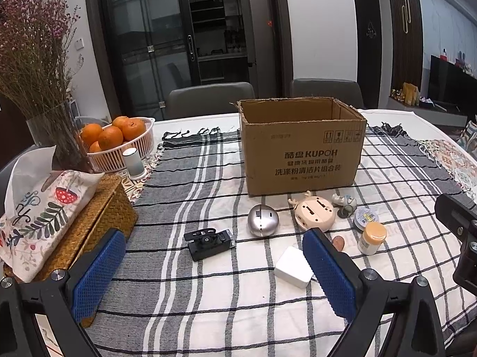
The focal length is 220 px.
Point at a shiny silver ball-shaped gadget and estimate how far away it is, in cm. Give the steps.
Location: (263, 220)
Opposite edges: (247, 220), (279, 220)
Span in pixels = 279 - 247 = 32 px
Real span: about 5.2 cm
Depth = focal length * real span / span in pixels = 220 * 5.2 / 32 = 35.8 cm
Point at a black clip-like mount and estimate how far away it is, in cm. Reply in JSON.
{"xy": [209, 242], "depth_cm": 30.3}
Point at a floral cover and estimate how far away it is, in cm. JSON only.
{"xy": [47, 216], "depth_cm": 22.8}
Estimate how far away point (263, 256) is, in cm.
30.0
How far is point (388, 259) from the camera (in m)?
0.234
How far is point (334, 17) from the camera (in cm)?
114.3
